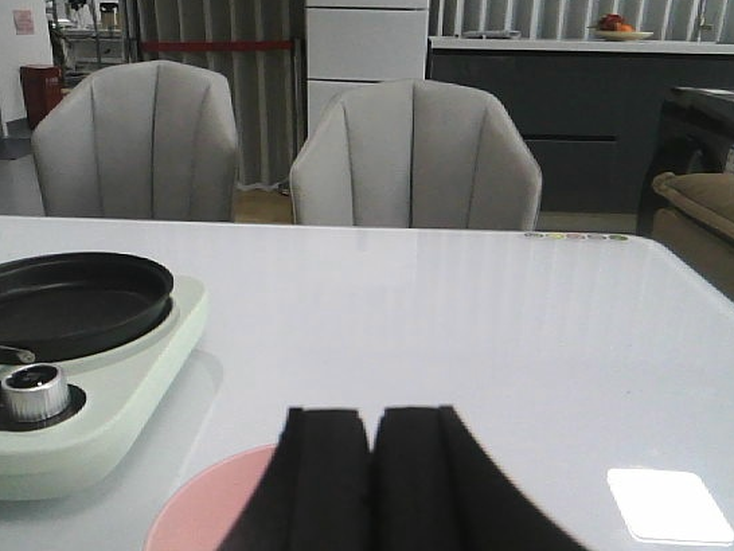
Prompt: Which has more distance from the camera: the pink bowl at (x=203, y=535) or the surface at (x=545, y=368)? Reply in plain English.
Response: Farther: the surface at (x=545, y=368)

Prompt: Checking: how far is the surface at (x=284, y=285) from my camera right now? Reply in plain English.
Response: Depth: 72.5 centimeters.

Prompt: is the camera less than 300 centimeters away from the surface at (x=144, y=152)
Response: yes

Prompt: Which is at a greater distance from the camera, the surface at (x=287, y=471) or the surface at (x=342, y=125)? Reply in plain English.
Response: The surface at (x=342, y=125), I'd say.

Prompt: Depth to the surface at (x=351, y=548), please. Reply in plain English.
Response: The surface at (x=351, y=548) sits about 7.8 centimeters away.

